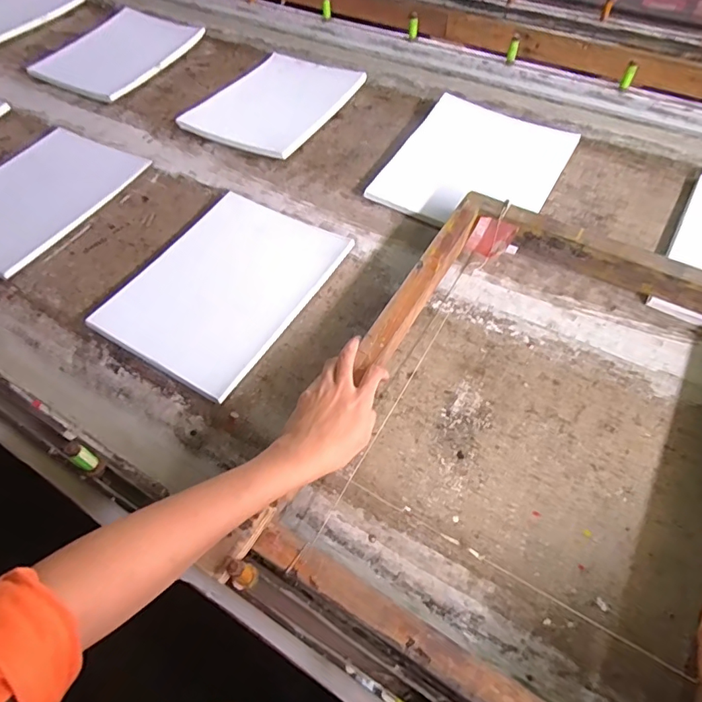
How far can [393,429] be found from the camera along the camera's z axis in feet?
1.64

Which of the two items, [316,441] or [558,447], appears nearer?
[316,441]

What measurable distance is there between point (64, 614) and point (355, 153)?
695 mm

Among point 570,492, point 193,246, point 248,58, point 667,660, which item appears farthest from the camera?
point 248,58

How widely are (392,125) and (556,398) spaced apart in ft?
1.76

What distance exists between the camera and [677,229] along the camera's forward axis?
62.9 centimetres

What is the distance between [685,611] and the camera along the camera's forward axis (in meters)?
0.40

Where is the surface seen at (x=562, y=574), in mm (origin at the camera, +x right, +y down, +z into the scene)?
(188, 198, 419)

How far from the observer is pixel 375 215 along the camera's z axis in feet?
2.23

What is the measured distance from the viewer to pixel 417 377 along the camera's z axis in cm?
53.4

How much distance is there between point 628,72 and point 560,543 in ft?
2.40

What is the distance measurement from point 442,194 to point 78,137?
60.9 centimetres

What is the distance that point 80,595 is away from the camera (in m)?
0.29

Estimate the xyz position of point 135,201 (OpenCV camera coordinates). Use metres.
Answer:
(-0.325, -0.226, 0.715)

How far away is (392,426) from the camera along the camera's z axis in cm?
50.1

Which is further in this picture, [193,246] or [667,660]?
[193,246]

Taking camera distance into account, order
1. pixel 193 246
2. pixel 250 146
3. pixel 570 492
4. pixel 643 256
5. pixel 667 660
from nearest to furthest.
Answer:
pixel 667 660
pixel 570 492
pixel 643 256
pixel 193 246
pixel 250 146

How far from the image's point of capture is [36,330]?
1.930 feet

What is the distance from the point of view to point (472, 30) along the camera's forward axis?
1151 millimetres

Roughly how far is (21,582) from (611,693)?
1.399 ft

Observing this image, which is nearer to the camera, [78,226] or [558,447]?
[558,447]

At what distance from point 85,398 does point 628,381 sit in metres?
0.61

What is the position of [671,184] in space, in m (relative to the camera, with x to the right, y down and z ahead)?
(0.462, -0.240, 0.681)
